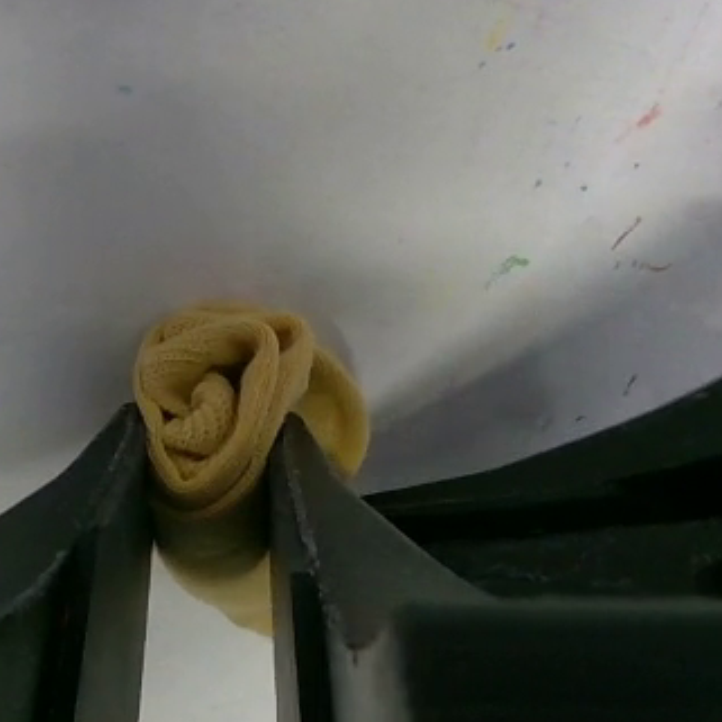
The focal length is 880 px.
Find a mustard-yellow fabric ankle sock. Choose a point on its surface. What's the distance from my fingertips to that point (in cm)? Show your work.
Where the fingertips would meet: at (215, 427), depth ~ 14.9 cm
Mustard-yellow fabric ankle sock: at (226, 367), depth ~ 14.4 cm
Ahead = object depth - fingertip depth = 14.4 - 14.9 = -0.5 cm
Right of the fingertips ~ 0.2 cm
Down from the fingertips ~ -1.0 cm
Total distance = sqrt(ahead**2 + right**2 + down**2) = sqrt((-0.5)**2 + 0.2**2 + (-1.0)**2) = 1.1 cm
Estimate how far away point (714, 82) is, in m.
0.177
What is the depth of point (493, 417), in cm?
20.8
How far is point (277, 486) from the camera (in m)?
0.126
